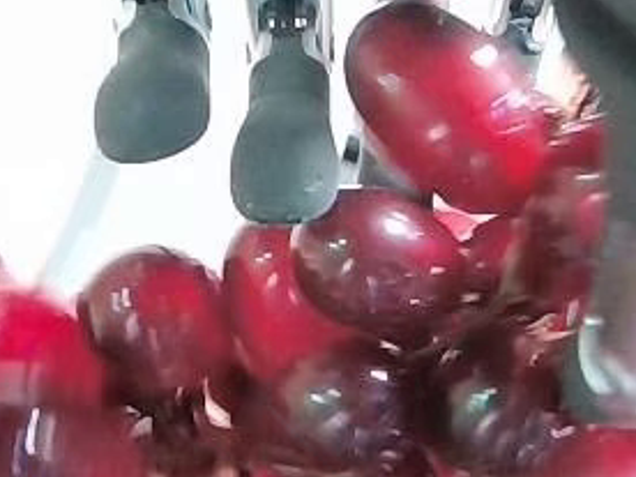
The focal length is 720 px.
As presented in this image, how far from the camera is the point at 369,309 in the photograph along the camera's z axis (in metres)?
0.103

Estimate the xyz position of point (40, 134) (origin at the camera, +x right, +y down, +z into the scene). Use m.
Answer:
(-0.080, -0.030, 0.212)

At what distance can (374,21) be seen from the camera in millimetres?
104

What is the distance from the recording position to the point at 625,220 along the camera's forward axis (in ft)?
0.229

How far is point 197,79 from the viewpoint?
0.113 meters

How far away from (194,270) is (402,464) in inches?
1.59

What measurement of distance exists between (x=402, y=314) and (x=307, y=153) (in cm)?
2.7

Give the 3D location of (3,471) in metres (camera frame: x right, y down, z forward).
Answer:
(-0.035, 0.026, 0.085)

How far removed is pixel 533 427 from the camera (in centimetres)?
9.6

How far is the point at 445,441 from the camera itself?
0.100 meters

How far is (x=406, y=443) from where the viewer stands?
0.103 m

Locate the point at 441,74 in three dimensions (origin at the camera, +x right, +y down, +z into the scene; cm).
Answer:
(1.7, -2.2, 9.6)

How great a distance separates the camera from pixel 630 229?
2.75 inches

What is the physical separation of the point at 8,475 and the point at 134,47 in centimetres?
6.4

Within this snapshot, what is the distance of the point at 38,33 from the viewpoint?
21.2 centimetres
